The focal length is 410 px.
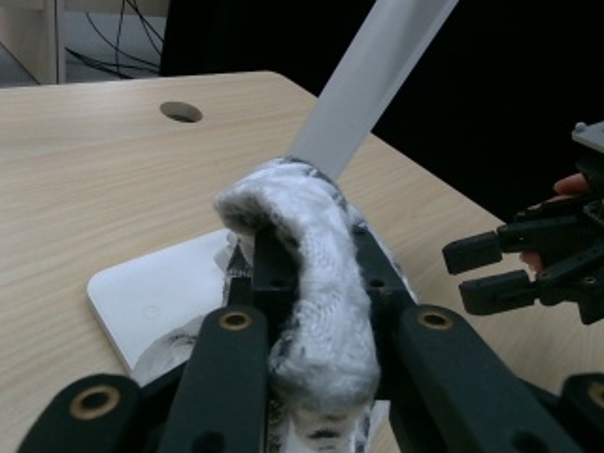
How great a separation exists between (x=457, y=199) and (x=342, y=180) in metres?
0.165

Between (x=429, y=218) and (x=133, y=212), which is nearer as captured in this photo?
(x=133, y=212)

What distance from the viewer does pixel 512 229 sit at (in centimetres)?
30.5

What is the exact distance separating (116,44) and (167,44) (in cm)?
68.5

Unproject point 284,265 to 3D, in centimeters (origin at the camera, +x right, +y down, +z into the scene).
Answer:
(-0.4, 0.8, 8.6)

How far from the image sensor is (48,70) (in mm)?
1526

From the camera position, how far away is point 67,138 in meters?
0.361

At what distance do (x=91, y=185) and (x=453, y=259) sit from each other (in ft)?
0.956

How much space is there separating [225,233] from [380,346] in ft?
0.793

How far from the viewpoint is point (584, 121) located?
0.980 m

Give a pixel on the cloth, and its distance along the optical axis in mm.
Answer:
(306, 291), 76 mm

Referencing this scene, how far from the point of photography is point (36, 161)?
32.4 cm

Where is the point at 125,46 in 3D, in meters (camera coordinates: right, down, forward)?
(-0.907, -0.928, 2.046)

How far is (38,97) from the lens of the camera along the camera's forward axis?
0.395 meters

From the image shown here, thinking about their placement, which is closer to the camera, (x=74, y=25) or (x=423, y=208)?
(x=423, y=208)

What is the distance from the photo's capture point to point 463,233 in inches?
18.54

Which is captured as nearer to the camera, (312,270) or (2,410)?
(312,270)

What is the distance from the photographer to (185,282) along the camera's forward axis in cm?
26.7
